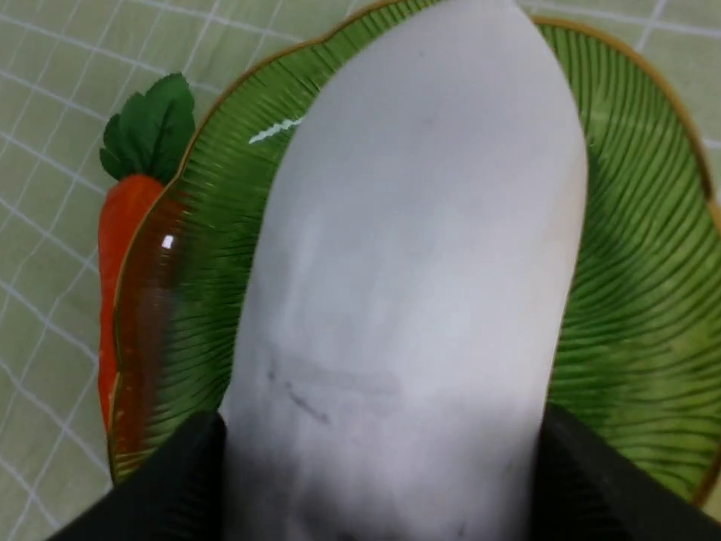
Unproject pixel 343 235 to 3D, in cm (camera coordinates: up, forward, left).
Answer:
(0.5, 9.4, 0.2)

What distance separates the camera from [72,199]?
16.46 inches

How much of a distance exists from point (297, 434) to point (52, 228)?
1.238 feet

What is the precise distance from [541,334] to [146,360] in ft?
0.787

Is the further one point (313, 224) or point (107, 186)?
point (107, 186)

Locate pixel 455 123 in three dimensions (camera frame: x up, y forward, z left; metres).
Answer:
(0.021, 0.096, -0.013)

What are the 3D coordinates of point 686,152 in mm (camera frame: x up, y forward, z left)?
(34, 203, -96)

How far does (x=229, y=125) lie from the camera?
12.43 inches

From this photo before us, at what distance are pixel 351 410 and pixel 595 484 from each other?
3.4 cm

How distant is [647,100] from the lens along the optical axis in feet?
0.698

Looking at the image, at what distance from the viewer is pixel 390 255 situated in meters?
0.092

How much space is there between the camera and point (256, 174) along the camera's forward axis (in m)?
0.323

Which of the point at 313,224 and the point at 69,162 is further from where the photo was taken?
the point at 69,162

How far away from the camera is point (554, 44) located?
23.7 centimetres

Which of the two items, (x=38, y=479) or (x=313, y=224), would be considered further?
(x=38, y=479)

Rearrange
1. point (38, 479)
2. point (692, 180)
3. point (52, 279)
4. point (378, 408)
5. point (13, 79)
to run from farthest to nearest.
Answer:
point (13, 79)
point (52, 279)
point (38, 479)
point (692, 180)
point (378, 408)

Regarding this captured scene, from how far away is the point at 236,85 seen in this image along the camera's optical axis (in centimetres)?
31.0

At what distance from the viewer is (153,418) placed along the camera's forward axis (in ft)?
0.965

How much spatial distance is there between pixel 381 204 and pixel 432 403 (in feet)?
0.091

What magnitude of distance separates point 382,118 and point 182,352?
236 millimetres

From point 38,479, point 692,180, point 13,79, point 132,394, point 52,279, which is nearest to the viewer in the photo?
point 692,180

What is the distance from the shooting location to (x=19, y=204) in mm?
446
